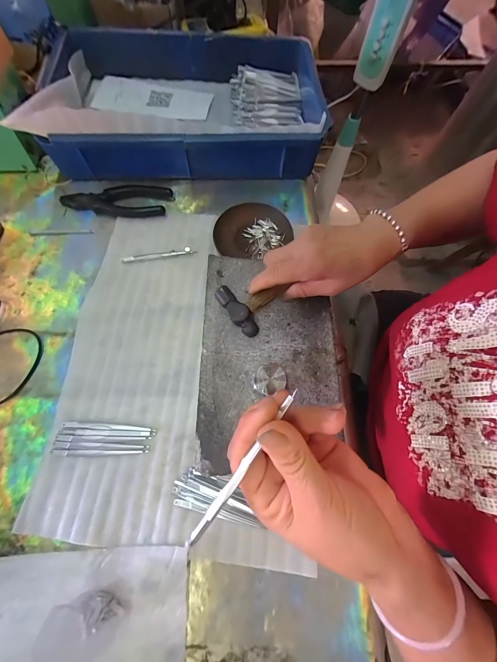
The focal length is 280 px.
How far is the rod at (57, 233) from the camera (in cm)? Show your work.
Edge pixels: (29, 234), (93, 232)
Actual span across the view ≈ 9.6 cm
Span in pixels = √((93 - 29)² + (234 - 232)²) = 64 px
Distance from the camera = focal length · actual span / span in pixels = 280 · 9.6 / 64 = 42.0 cm
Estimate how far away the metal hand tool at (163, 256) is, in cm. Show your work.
Edge pixels: (121, 261), (196, 251)
Actual span across the view ≈ 11.1 cm
Span in pixels = √((196 - 121)² + (261 - 251)²) = 76 px
Distance from the camera = focal length · actual span / span in pixels = 280 · 11.1 / 76 = 40.9 cm
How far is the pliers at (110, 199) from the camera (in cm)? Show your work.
Edge pixels: (59, 199), (174, 199)
Actual span across the view ≈ 17.7 cm
Span in pixels = 174 - 59 = 115 px
Distance from the camera = focal length · actual span / span in pixels = 280 · 17.7 / 115 = 43.1 cm
